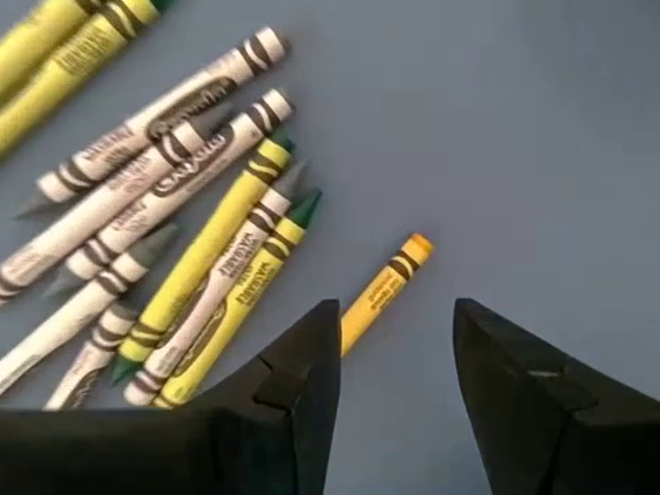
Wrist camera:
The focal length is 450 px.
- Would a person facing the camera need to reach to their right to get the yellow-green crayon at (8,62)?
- yes
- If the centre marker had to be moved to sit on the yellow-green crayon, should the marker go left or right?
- left
